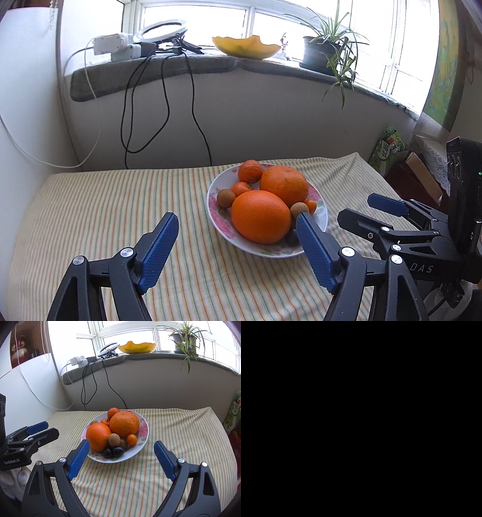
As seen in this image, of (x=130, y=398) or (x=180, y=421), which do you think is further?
(x=130, y=398)

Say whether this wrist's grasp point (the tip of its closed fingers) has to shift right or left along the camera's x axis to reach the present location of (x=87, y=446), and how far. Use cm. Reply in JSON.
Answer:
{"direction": "left", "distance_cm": 4.3}

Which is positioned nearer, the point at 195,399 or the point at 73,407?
the point at 195,399

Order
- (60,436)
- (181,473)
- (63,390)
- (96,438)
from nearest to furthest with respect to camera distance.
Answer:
(181,473) < (96,438) < (60,436) < (63,390)

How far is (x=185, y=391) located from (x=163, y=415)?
9.28 inches

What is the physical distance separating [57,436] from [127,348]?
0.41 m

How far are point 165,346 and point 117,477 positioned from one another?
4.162ft

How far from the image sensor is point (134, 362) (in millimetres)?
353

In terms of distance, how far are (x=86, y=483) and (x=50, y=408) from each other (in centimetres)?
51.1

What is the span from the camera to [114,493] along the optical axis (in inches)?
5.25

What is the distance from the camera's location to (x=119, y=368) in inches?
15.25

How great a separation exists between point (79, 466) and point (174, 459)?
3.57 inches

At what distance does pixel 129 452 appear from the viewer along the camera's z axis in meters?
0.19

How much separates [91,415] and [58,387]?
0.39m

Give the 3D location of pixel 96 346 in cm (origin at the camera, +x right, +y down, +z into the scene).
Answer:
(-30.9, -88.7, 90.7)

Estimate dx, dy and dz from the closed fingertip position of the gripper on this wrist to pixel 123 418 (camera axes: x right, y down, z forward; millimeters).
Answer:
(4, -32, 76)

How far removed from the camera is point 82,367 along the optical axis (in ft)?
1.40

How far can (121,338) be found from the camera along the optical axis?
2.787ft

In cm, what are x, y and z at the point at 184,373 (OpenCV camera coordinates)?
(28.8, -19.5, 31.8)

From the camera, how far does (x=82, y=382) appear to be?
0.47 meters

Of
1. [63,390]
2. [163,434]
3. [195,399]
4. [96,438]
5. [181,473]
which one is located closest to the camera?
[181,473]

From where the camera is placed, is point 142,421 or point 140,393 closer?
point 142,421

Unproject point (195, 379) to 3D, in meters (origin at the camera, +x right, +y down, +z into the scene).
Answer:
(0.356, -0.178, 0.311)

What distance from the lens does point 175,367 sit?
31.5cm

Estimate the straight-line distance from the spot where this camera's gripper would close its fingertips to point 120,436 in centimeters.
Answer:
7.8

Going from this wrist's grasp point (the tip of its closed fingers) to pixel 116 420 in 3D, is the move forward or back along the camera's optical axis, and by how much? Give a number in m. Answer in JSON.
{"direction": "forward", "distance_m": 0.079}

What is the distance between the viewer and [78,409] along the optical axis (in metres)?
0.61
